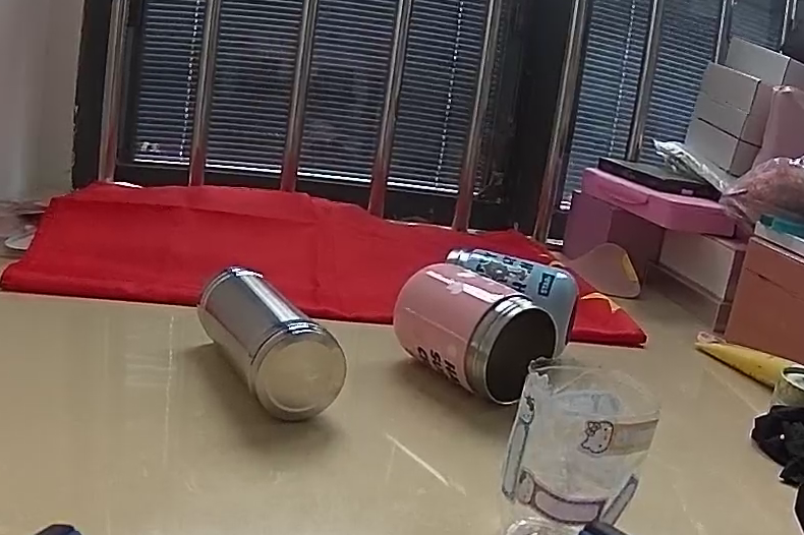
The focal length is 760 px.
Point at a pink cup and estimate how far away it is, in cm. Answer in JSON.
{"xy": [473, 328], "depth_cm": 54.8}
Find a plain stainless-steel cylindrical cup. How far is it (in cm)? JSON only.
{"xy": [292, 364], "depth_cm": 48.7}
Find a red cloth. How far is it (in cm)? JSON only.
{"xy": [106, 240], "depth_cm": 79.5}
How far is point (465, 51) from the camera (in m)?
1.106
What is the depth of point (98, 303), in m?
0.683
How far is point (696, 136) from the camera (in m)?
1.066
